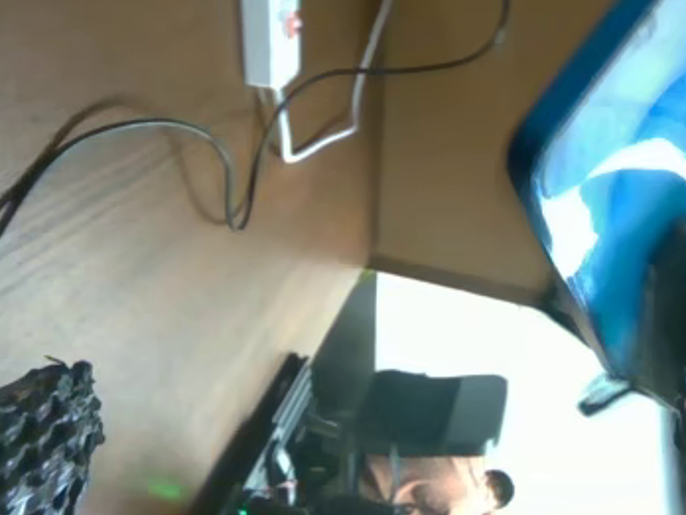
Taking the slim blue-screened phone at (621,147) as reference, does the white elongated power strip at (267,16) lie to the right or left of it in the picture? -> Left.
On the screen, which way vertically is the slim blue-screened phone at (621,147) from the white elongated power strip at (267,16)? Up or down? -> Down.
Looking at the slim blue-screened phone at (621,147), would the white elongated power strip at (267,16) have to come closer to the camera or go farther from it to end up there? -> Closer.
